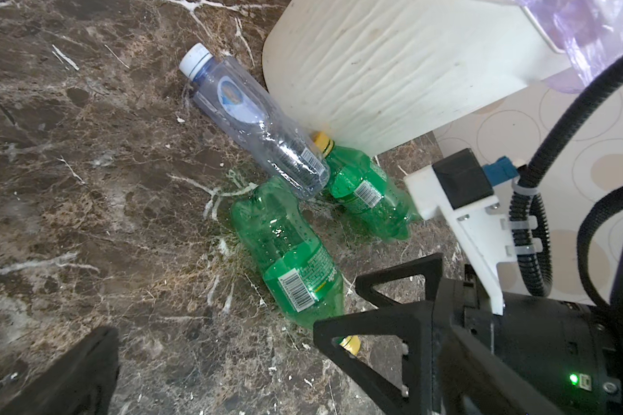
In an unmirrored copy of the camera image, which side of the yellow cap near (x=321, y=137) would the white cap near (x=196, y=58) appear on: left or right?
left
To separate the green bottle near (x=362, y=188) from the gripper, is it good advice to move the green bottle near (x=362, y=188) toward the camera image's left?
no
Counting objects from the left edge of the photo, would the white cap near (x=196, y=58) be counted before the green bottle near (x=362, y=188)?
yes
If a perception system reported the yellow cap near (x=321, y=137)'s side relative to the gripper in the camera view with left and right swapped by a bug, which side would it report, right or left?
left
If you rotated this photo by 180 degrees, would the green bottle near (x=362, y=188) be the higher of the two, compared with the white cap near (x=196, y=58)?
yes
